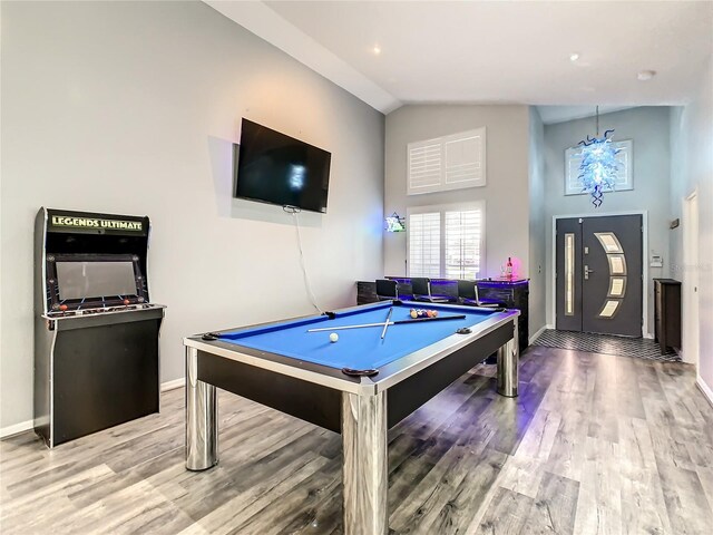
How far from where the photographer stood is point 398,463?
2.14m

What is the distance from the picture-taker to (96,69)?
114 inches

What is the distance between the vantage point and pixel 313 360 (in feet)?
5.19

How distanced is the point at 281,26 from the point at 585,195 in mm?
5440

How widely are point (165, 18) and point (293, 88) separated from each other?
165 cm

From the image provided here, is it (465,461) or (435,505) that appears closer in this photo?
(435,505)

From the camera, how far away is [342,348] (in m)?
1.91

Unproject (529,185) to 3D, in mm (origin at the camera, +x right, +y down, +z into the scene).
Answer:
(2526, -1194, 5180)

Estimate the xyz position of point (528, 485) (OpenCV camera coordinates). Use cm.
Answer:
(93, 117, 191)

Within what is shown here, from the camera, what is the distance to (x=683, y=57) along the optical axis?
306 cm

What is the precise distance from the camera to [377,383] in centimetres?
129

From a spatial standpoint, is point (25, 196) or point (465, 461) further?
point (25, 196)

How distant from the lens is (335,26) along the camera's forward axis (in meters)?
3.76

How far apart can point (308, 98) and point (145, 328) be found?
365 cm

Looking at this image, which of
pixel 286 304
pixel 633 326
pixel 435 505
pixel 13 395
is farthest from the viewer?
pixel 633 326

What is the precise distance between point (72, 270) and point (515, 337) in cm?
358

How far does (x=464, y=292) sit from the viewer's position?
182 inches

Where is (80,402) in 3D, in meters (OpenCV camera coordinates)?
(-1.92, 0.94, 2.48)

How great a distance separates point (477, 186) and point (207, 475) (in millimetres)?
5068

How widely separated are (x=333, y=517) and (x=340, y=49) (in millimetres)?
4537

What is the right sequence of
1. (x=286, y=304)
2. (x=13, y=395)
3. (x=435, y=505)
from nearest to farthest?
(x=435, y=505), (x=13, y=395), (x=286, y=304)

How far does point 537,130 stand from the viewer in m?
5.76

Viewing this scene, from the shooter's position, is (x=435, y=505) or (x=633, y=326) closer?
(x=435, y=505)
